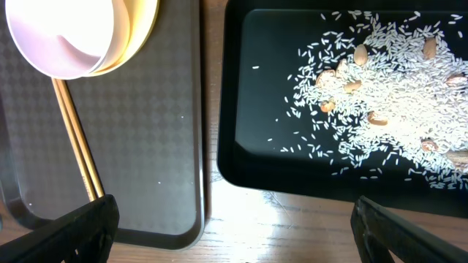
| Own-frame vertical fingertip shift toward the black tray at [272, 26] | up |
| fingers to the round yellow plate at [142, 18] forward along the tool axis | 8 inches |
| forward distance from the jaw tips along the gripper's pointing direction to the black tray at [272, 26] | 7 inches |
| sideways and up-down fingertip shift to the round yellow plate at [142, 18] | 4 inches left; 3 inches up |
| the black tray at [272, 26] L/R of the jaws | right |
